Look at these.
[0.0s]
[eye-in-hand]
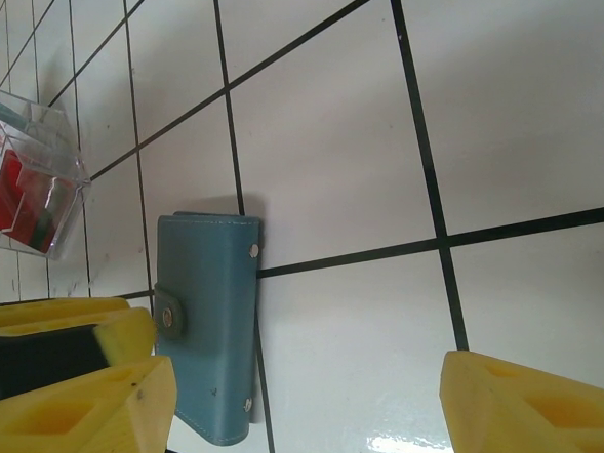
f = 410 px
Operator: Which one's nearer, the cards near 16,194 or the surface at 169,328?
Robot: the surface at 169,328
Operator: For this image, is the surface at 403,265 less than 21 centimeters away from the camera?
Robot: yes
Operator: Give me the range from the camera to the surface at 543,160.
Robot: 11.8 centimeters
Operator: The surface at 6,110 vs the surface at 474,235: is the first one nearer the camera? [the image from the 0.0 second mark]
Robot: no
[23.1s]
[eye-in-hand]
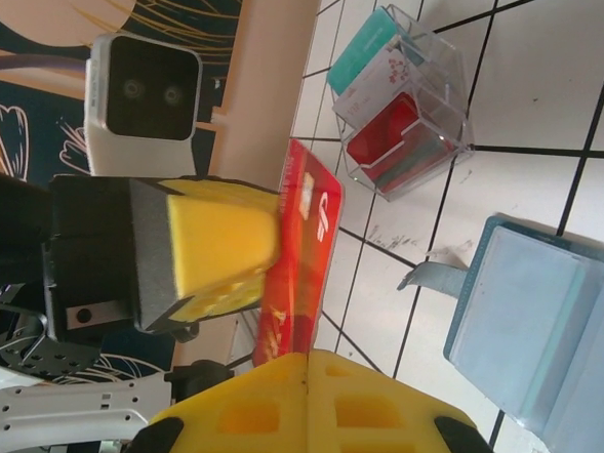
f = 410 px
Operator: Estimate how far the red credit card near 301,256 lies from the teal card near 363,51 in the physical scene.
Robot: 27.7 centimeters
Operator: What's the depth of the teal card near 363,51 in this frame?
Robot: 33.6 centimeters
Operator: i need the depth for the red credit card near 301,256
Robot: 11.2 centimeters
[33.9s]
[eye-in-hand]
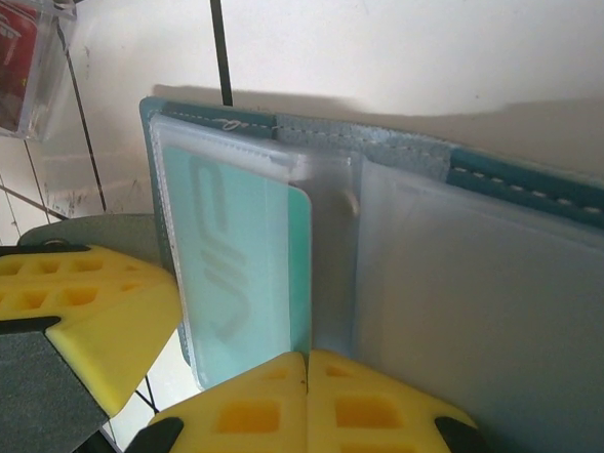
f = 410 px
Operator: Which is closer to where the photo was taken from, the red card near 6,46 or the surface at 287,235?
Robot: the surface at 287,235
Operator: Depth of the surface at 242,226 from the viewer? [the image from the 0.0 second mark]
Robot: 18.4 centimeters
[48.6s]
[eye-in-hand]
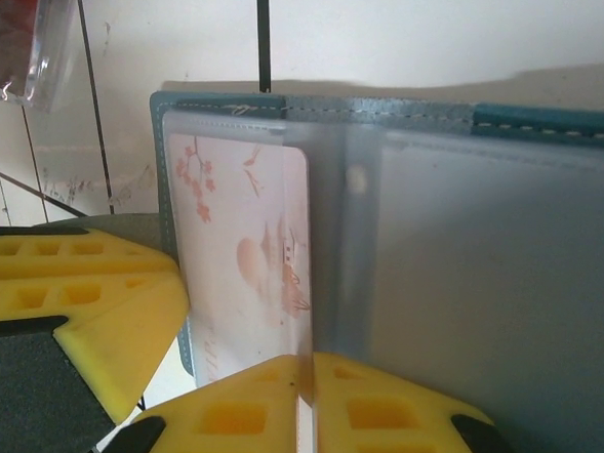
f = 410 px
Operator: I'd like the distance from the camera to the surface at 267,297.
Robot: 9.6 centimeters
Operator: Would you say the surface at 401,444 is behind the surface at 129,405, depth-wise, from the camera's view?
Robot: no
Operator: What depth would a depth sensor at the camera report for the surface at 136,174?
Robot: 15.2 centimeters
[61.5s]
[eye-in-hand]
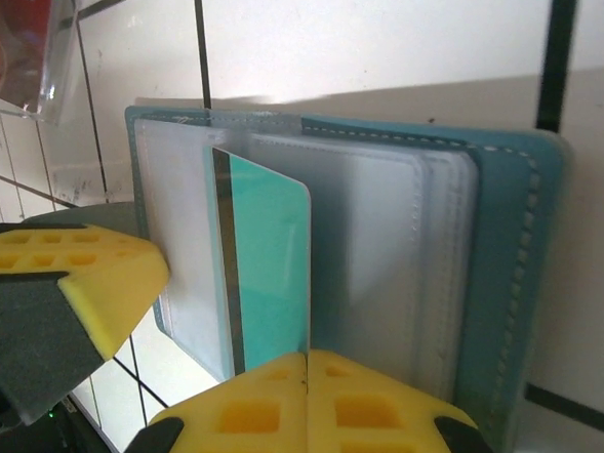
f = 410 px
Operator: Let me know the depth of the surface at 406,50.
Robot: 8.2 centimeters
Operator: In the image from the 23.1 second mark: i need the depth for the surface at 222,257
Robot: 12.8 centimeters
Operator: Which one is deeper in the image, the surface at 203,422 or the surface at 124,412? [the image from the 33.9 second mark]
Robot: the surface at 124,412
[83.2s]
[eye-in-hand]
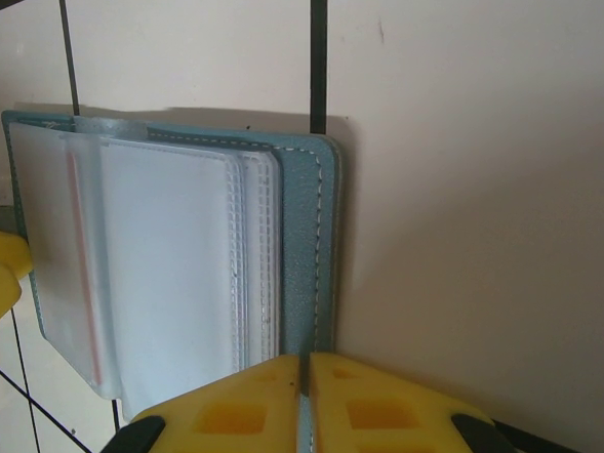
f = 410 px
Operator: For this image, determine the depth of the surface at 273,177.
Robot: 8.1 centimeters
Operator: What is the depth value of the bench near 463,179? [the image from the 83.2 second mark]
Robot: 6.8 centimeters
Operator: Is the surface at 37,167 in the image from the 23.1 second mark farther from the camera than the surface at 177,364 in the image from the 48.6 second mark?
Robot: yes
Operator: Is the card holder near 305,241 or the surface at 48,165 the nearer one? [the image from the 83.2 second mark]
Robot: the card holder near 305,241
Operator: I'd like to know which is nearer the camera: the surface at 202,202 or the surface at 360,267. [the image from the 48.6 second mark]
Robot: the surface at 360,267
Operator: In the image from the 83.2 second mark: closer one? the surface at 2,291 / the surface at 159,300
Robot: the surface at 159,300
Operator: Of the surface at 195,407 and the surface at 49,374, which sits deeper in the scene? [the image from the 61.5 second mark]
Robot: the surface at 49,374
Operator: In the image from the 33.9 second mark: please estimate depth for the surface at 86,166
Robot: 18.2 centimeters
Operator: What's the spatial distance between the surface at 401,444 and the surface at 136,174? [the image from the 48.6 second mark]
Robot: 13.1 centimeters
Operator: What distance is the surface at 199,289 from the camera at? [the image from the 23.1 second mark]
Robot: 12.9 centimeters
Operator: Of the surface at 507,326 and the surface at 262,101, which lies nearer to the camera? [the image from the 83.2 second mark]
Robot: the surface at 507,326
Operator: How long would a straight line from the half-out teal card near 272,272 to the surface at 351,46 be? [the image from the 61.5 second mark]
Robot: 5.8 centimeters
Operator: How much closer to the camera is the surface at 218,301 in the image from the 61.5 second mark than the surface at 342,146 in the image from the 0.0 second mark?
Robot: 3.0 centimeters
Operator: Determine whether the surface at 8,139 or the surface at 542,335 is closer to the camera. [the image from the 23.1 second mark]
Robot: the surface at 542,335
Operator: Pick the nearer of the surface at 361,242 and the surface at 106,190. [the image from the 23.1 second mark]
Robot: the surface at 106,190
